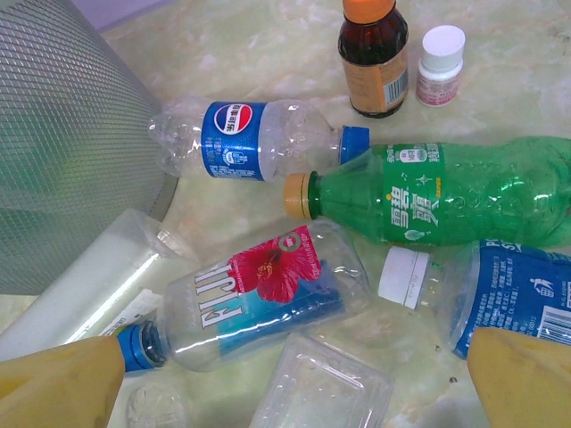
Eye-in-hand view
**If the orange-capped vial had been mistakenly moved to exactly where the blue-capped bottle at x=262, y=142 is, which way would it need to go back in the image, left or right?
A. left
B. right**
B. right

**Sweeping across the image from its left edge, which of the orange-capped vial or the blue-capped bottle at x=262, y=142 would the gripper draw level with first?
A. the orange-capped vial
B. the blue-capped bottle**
B. the blue-capped bottle

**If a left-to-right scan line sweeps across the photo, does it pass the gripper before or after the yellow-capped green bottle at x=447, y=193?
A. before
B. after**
A. before

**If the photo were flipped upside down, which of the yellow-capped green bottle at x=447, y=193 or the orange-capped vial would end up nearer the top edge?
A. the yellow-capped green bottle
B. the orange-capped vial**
A. the yellow-capped green bottle

